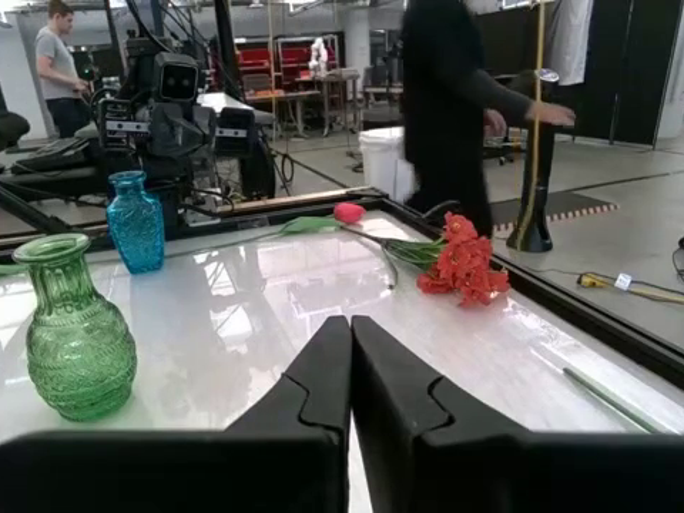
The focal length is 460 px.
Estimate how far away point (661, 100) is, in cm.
469.0
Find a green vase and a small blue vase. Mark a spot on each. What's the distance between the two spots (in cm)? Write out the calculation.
Green vase: pixel (80, 344), depth ≈ 31.8 cm
Small blue vase: pixel (134, 208), depth ≈ 57.3 cm
Offset across the image ≈ 13.5 cm
Depth offset = 57.3 - 31.8 = 25.5 cm
Straight-line distance = √(offset across the image² + depth offset²) = √(13.5² + 25.5²) = 28.9 cm
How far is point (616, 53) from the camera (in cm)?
496.4
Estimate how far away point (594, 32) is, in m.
5.079
